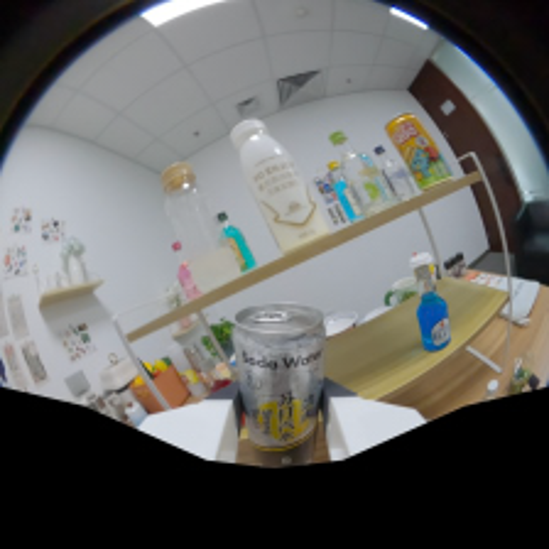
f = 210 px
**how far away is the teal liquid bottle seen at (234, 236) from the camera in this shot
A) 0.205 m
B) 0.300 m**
B)

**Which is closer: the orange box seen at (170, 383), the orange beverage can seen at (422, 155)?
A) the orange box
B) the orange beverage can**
B)

